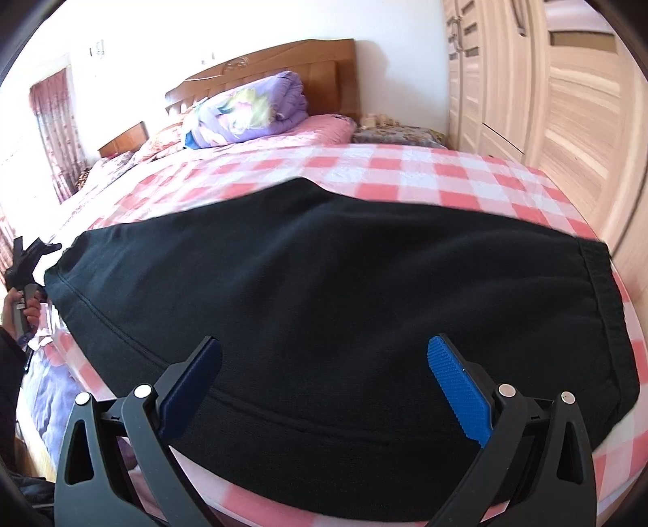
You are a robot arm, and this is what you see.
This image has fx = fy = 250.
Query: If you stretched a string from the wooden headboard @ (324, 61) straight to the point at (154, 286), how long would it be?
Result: Just about 166.8 cm.
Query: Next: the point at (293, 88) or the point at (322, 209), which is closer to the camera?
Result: It looks like the point at (322, 209) is nearer.
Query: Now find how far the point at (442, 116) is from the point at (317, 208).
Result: Around 166.6 cm, point to point.
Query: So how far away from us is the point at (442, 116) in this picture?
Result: It's roughly 134.2 cm from the lens.
